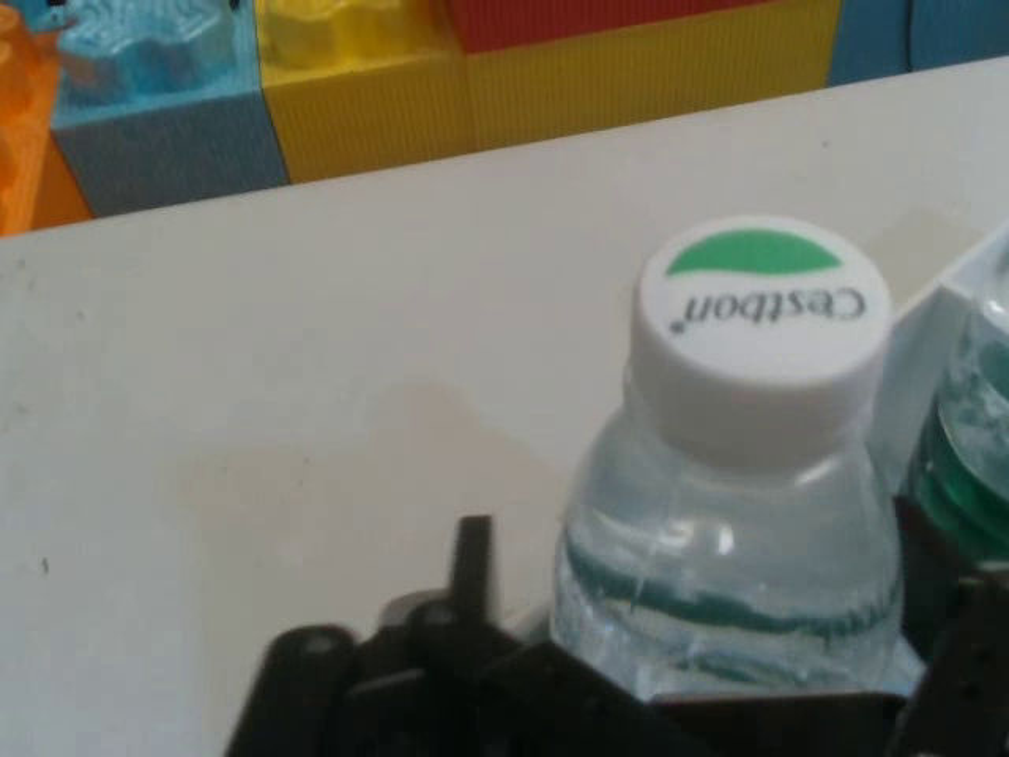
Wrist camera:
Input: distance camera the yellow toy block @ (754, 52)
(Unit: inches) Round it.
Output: 30
